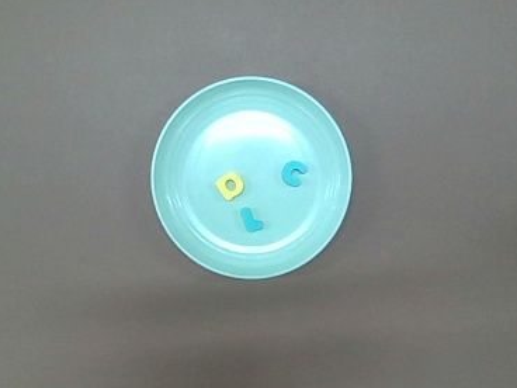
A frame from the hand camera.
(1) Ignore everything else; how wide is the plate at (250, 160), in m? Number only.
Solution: 0.195
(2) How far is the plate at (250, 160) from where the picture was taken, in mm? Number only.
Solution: 552
